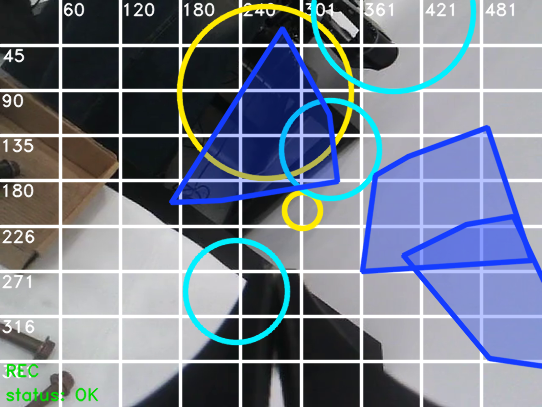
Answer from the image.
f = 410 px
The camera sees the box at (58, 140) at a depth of 0.462 meters.
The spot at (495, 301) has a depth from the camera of 0.541 meters.
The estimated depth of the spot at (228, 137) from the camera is 2.142 meters.
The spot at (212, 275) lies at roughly 0.510 meters from the camera.
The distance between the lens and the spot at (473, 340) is 0.534 meters.
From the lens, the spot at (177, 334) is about 0.430 meters away.
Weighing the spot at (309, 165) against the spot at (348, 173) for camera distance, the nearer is the spot at (348, 173).
